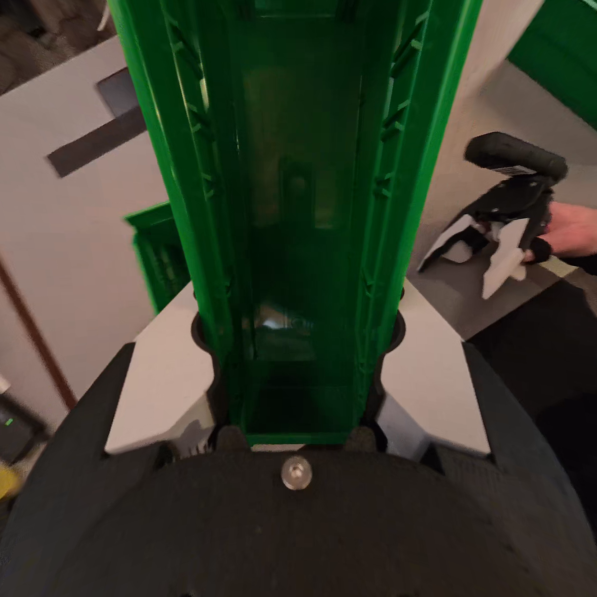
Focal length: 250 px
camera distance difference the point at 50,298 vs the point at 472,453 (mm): 341
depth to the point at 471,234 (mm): 361
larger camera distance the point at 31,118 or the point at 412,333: point at 31,118
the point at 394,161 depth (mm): 97
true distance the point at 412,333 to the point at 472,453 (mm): 40
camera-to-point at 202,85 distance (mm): 102
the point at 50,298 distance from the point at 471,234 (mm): 649
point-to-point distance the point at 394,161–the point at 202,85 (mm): 83
